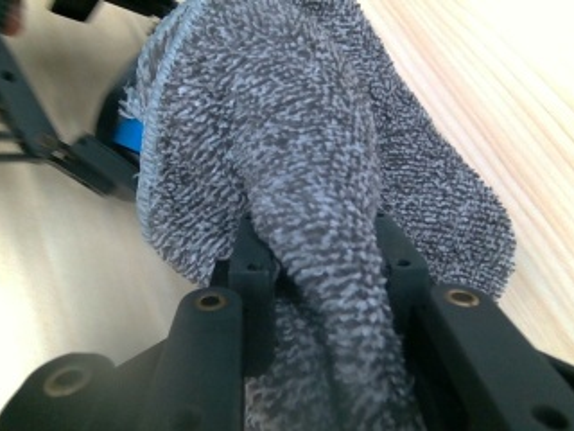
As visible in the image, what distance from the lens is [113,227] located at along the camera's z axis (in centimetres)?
17.4

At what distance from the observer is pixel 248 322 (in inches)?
3.02

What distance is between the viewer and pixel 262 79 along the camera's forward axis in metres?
0.10

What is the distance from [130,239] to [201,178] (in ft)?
0.28

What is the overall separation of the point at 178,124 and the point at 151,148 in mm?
11

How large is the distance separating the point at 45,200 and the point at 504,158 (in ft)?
0.72

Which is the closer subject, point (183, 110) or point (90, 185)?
point (183, 110)

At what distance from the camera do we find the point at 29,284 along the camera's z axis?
0.16 meters

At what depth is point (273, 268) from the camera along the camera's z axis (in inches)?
3.20

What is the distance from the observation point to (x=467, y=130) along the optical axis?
19.8 cm

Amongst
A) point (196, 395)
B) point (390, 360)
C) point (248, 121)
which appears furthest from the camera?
point (248, 121)

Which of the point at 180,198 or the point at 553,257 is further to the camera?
the point at 553,257

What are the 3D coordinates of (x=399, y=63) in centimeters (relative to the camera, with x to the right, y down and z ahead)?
(6.0, -8.2, 21.2)

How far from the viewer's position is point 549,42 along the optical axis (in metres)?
0.22

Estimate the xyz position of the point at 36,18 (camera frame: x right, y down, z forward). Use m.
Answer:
(-0.142, -0.111, 0.215)

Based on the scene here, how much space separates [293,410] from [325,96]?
0.07m

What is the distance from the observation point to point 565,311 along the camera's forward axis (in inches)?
6.61

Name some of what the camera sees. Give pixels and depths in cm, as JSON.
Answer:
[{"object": "grey terry cloth", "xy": [302, 126], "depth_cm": 9.5}]
